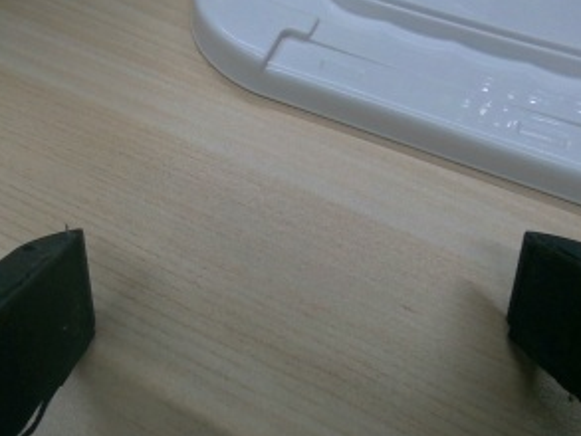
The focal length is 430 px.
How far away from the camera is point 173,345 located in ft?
0.309

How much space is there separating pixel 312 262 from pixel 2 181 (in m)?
0.085

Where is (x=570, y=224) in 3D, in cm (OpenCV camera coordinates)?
(7.1, 0.2, 11.4)

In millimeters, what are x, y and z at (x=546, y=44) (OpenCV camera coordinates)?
(72, -49, 126)

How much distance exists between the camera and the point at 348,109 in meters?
0.121

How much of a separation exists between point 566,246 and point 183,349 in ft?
0.252

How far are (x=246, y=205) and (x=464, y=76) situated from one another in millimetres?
71

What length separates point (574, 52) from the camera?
126mm

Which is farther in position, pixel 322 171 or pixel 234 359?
pixel 322 171

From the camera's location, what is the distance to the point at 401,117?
0.117 m

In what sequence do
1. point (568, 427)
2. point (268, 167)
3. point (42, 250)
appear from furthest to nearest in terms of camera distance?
point (268, 167) > point (568, 427) > point (42, 250)

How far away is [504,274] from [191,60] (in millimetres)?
107

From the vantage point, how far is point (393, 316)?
101 mm

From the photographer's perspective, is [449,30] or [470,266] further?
[449,30]

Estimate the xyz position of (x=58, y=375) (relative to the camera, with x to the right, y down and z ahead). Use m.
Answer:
(-0.039, 0.026, 0.069)

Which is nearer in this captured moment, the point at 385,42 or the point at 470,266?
the point at 470,266

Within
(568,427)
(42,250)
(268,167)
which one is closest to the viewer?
(42,250)

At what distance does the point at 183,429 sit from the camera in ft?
0.285

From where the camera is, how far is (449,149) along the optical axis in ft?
0.392

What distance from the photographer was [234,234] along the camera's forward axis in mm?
107

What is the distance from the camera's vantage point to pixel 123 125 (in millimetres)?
120

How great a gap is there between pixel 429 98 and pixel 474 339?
0.062 meters

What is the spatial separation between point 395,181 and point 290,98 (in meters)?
0.039
